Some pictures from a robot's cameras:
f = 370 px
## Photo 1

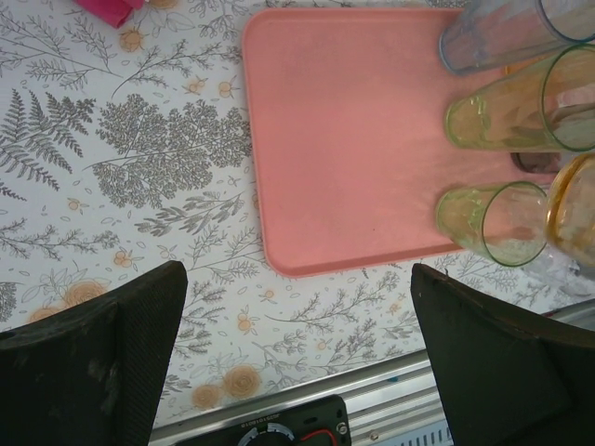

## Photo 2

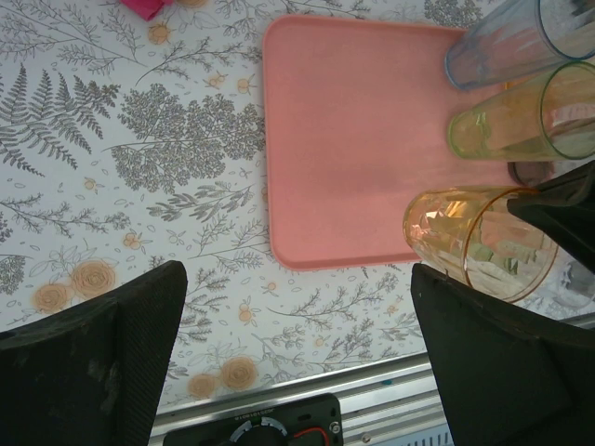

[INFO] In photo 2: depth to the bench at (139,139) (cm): 36
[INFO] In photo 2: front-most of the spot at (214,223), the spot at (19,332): spot at (19,332)
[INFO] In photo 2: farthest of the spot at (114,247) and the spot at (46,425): spot at (114,247)
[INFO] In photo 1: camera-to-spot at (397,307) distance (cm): 43
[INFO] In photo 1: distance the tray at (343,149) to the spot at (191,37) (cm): 19
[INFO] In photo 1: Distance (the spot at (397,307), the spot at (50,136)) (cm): 40
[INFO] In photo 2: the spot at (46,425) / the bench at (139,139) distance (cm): 33
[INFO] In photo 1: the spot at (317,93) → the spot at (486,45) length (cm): 16
